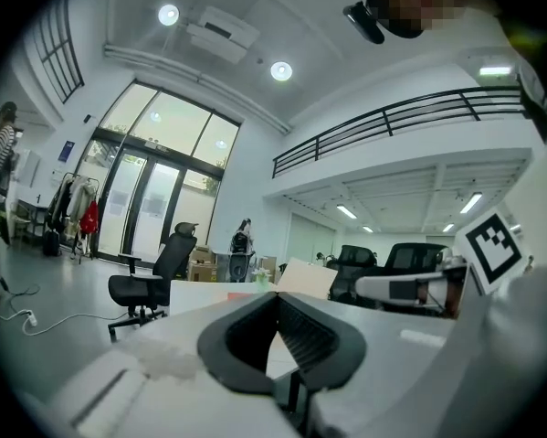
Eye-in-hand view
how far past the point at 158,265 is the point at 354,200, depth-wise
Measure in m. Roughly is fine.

2.0 meters

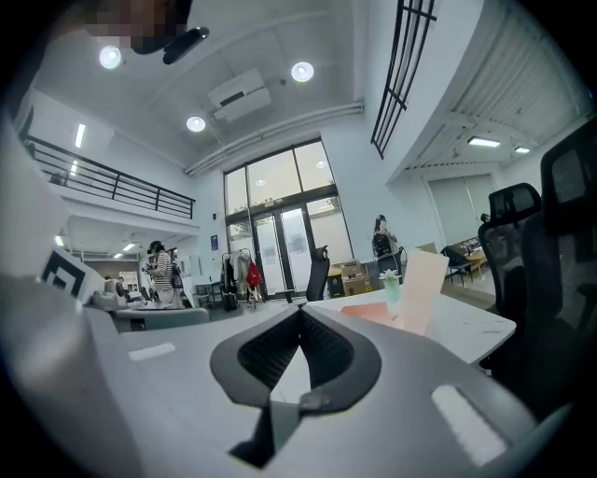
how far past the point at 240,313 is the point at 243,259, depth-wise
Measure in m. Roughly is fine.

0.5 meters

